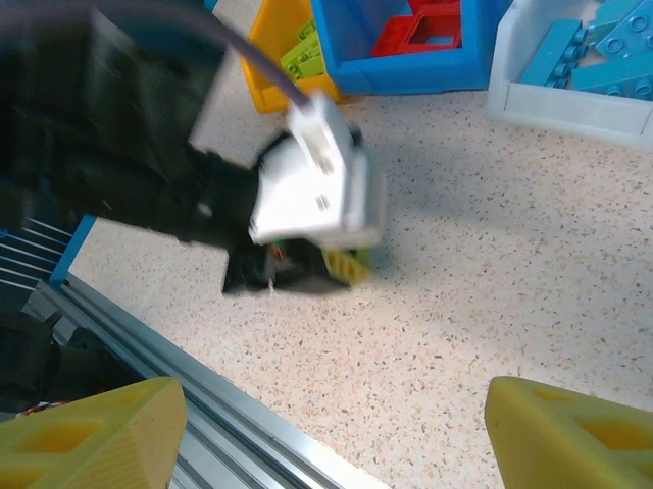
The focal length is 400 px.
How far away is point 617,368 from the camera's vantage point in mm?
233

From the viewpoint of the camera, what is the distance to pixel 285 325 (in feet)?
1.230

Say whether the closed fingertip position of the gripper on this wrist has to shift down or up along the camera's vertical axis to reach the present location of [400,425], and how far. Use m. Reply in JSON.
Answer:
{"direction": "down", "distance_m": 0.093}

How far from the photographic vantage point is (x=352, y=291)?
35.0cm

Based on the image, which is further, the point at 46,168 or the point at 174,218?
the point at 174,218

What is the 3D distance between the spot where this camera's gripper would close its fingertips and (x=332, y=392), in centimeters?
24.5

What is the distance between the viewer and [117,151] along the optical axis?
0.185 m

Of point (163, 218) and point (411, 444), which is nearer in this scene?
point (163, 218)

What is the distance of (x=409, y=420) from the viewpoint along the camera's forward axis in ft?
0.930

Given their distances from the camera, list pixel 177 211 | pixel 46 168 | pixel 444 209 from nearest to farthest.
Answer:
1. pixel 46 168
2. pixel 177 211
3. pixel 444 209

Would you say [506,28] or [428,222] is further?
[428,222]

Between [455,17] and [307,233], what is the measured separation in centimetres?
29.6

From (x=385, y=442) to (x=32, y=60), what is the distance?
29.5cm

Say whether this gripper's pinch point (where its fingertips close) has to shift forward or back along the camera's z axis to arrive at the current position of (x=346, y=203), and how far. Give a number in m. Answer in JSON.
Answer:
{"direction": "forward", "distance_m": 0.097}

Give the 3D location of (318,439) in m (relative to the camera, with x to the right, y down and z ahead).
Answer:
(-0.007, 0.151, 0.314)

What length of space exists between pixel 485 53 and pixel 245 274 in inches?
9.85

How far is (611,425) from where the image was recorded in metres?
0.070

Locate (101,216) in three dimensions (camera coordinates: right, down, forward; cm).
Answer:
(-12.2, -1.7, 21.3)

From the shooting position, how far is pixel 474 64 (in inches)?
12.16

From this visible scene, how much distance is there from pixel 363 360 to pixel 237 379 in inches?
5.29

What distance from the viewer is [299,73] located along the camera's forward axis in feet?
1.592

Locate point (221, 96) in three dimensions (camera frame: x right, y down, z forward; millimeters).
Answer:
(-161, -232, 605)

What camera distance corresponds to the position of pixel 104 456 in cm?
6.2

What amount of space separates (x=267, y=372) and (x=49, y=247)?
0.559 m

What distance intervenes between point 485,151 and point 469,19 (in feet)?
0.330

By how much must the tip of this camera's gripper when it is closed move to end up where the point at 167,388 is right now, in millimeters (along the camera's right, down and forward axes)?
(-35, -5, -9)

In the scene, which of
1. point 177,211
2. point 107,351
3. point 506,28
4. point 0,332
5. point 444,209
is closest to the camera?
point 177,211
